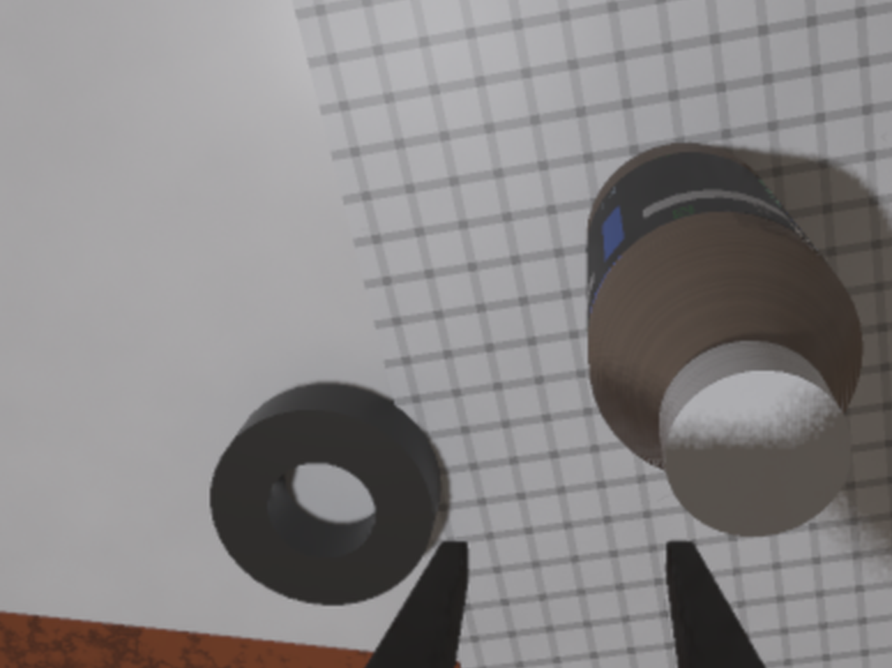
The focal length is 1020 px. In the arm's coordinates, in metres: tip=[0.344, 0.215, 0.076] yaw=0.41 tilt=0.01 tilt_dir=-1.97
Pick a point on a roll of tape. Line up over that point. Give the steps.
Roll of tape: at (303, 540)
Spot straight below the gripper: (574, 250)
Offset right in the image ≈ -0.084 m
Offset up in the image ≈ -0.088 m
Image right, in the arm's axes = (cos(yaw), sin(yaw)) = (cos(0.41), sin(0.41)) = (0.917, 0.399)
Image up, in the arm's axes = (-sin(yaw), cos(yaw)) = (-0.399, 0.917)
Move = offset right × image right + offset up × image up = -0.084 × (0.917, 0.399) + (-0.088) × (-0.399, 0.917) = (-0.042, -0.114) m
Goal = tip + move = (0.344, 0.215) + (-0.042, -0.114) = (0.302, 0.101) m
Distance to move = √((-0.042)² + (-0.114)²) = 0.121 m
Lined up to begin with (within 0.02 m)? 0.121 ≥ 0.02, so no
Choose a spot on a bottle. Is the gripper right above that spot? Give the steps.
Bottle: at (720, 339)
Spot straight below the gripper: (574, 250)
Offset right in the image ≈ 0.026 m
Offset up in the image ≈ 0.017 m (measured in the arm's xy plane; from this camera angle, the point appears below the landing spot)
Image right, in the arm's axes = (cos(yaw), sin(yaw)) = (cos(0.41), sin(0.41)) = (0.917, 0.399)
Image up, in the arm's axes = (-sin(yaw), cos(yaw)) = (-0.399, 0.917)
Move = offset right × image right + offset up × image up = 0.026 × (0.917, 0.399) + 0.017 × (-0.399, 0.917) = (0.017, 0.026) m
Goal = tip + move = (0.344, 0.215) + (0.017, 0.026) = (0.361, 0.241) m
Distance to move = √(0.017² + 0.026²) = 0.031 m
Lined up (within 0.02 m)? 0.031 ≥ 0.02, so no
